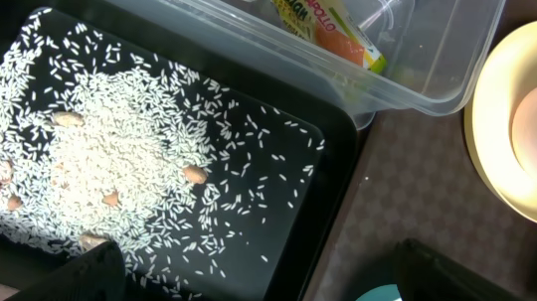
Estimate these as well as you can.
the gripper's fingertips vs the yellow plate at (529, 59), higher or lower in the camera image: lower
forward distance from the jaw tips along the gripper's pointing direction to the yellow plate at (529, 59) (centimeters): 22.9
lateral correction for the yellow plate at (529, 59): right
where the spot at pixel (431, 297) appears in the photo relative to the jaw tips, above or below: below
